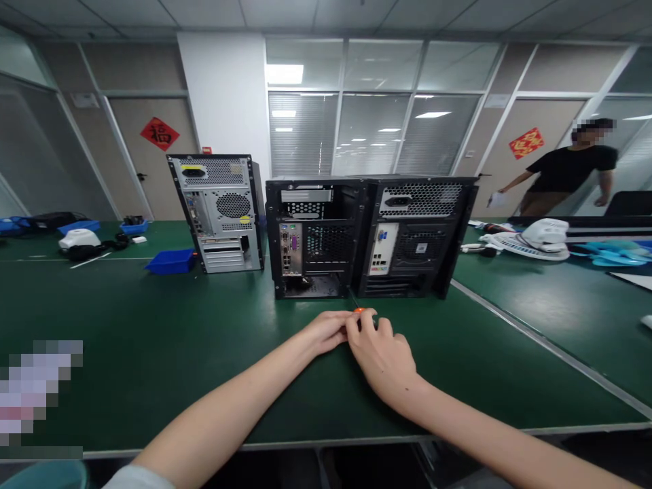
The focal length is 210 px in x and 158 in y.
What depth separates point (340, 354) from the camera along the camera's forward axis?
35.2 cm

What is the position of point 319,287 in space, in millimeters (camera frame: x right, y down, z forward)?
(-22, 153, 569)

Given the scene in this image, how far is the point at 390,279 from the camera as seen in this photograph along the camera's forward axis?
519 mm

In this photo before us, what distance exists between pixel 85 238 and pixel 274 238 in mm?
955

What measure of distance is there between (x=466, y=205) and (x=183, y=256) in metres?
0.714

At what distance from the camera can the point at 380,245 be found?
46.1cm

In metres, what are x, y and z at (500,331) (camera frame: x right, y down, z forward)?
(0.333, 0.226, 0.469)

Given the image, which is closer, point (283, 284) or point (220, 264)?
point (283, 284)

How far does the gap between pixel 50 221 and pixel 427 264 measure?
1.714 metres

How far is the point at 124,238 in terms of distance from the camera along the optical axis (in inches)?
31.56

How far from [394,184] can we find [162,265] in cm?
65.4

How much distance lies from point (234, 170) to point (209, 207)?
0.133 m

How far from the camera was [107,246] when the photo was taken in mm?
745

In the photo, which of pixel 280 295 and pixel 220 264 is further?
pixel 220 264

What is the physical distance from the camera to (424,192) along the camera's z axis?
0.413 m

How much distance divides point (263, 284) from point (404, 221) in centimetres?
42.8

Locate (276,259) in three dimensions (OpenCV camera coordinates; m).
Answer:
(-0.106, 0.042, 0.433)

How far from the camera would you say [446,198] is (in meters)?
0.427

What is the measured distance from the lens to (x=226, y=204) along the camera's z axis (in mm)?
509

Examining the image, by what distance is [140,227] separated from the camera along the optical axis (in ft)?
3.209
